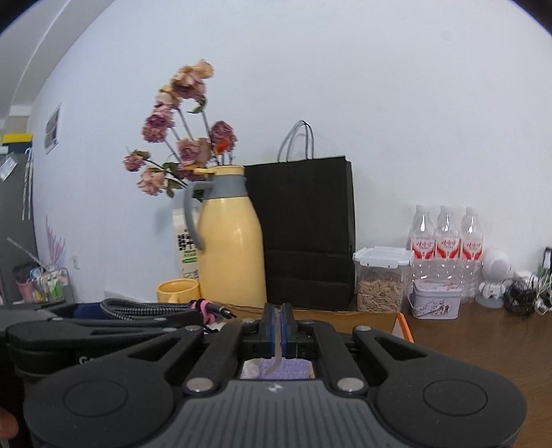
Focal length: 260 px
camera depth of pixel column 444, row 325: 40.9 cm
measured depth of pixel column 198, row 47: 67.1 cm
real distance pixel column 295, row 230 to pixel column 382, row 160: 27.0 cm
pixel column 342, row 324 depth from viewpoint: 37.3 cm
